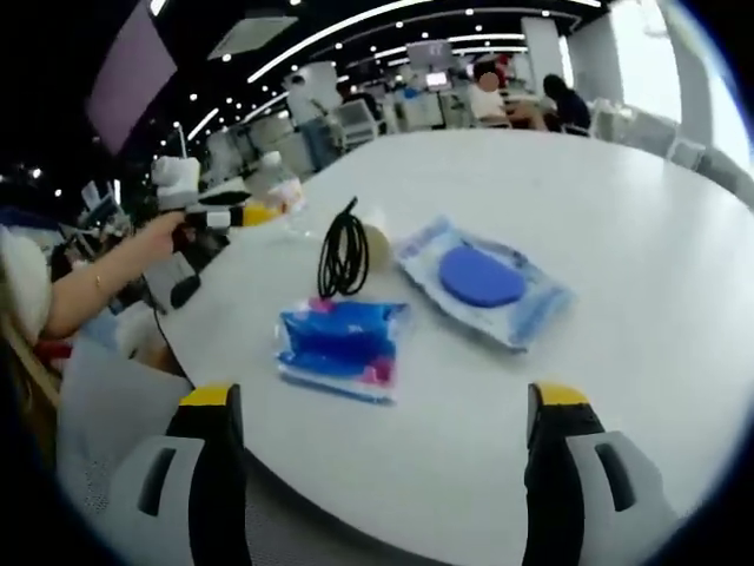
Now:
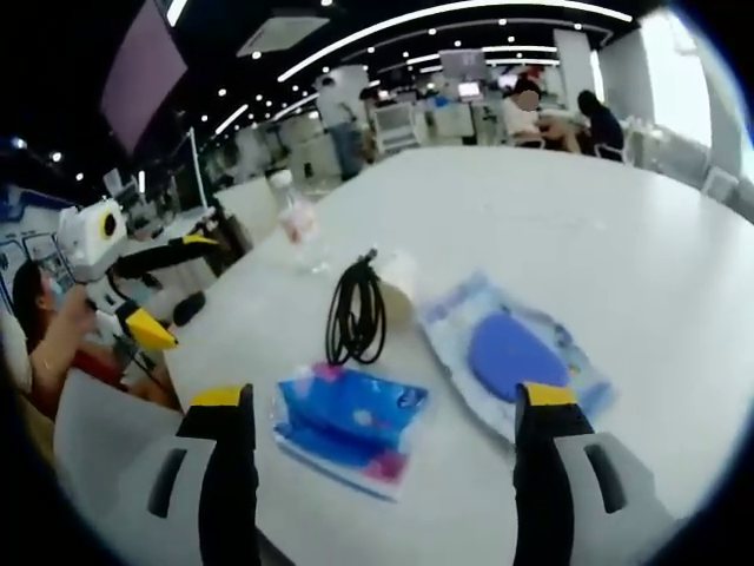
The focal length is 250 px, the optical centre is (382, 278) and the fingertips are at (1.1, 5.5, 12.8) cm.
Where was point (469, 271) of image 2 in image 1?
[434, 217]
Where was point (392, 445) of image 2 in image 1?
[382, 341]
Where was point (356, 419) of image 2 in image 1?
[349, 329]
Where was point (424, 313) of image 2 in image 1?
[399, 251]
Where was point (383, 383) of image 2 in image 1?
[368, 306]
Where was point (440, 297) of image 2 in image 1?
[410, 238]
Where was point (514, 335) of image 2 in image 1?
[477, 261]
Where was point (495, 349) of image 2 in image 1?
[462, 272]
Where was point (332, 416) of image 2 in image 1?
[329, 331]
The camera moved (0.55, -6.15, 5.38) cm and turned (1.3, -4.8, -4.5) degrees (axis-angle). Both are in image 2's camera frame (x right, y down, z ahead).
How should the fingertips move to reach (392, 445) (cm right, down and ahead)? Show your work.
Same point in image 1: (382, 341)
Lens distortion: too large to triangulate
Depth: about 15.0 cm
Right of the camera: about 0.8 cm
Down from the camera: about 11.9 cm
From the fingertips = (right, down, depth) - fingertips = (0.8, 11.9, 15.0) - (1.1, 5.5, 12.8) = (-0.3, 6.4, 2.2) cm
Is that point where the fingertips would close? no
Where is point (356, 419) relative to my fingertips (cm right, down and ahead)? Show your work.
Same point in image 1: (349, 329)
Lens distortion: too large to triangulate
Depth: about 17.6 cm
Right of the camera: about -2.0 cm
Down from the camera: about 11.2 cm
From the fingertips = (right, down, depth) - fingertips = (-2.0, 11.2, 17.6) - (1.1, 5.5, 12.8) = (-3.1, 5.7, 4.8) cm
Is that point where the fingertips would close? no
